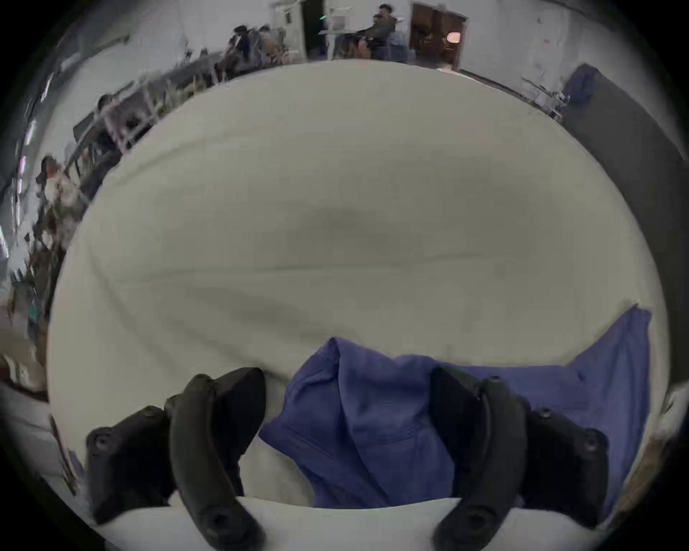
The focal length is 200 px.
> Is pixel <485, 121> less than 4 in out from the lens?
No.
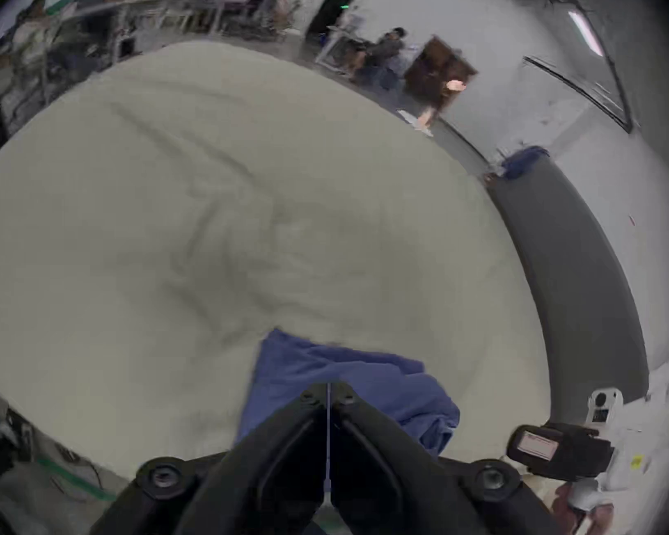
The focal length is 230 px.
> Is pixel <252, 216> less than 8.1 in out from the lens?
No.
